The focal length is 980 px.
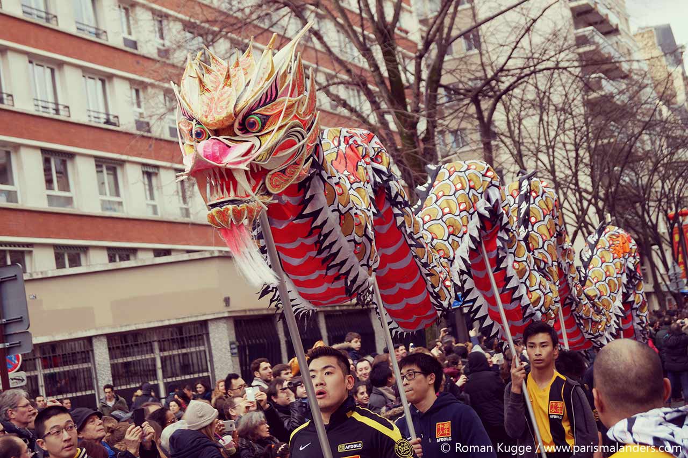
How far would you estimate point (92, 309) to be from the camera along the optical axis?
72.0 feet

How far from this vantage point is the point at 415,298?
289 inches

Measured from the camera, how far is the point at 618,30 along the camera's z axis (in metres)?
45.2

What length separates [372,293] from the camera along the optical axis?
257 inches

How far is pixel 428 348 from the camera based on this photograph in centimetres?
1311

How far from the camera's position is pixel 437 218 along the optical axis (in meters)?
8.24

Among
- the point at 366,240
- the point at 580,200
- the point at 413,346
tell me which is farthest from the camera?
the point at 580,200

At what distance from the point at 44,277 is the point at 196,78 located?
18126 mm

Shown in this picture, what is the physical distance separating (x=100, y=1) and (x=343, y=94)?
9.11 m

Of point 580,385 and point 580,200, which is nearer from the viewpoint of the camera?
point 580,385

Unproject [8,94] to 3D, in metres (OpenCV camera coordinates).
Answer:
(-7.98, -3.19, 23.23)

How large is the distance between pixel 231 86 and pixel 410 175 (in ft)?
35.2

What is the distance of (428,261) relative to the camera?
293 inches

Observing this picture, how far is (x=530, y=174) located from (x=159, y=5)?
1970cm

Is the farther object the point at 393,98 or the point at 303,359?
the point at 393,98

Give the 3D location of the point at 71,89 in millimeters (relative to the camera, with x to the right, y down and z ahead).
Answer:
(-6965, -3561, 25016)

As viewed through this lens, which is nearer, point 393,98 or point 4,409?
point 4,409

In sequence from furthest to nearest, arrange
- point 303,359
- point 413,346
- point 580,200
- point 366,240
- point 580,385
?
point 580,200
point 413,346
point 580,385
point 366,240
point 303,359

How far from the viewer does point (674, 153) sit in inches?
1086

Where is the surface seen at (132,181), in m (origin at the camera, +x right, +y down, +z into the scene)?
(-5.73, -1.28, 26.48)

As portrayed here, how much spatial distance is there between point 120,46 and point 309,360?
74.6 feet

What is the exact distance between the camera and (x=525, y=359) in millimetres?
12953

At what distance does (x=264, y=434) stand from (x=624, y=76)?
16188 millimetres
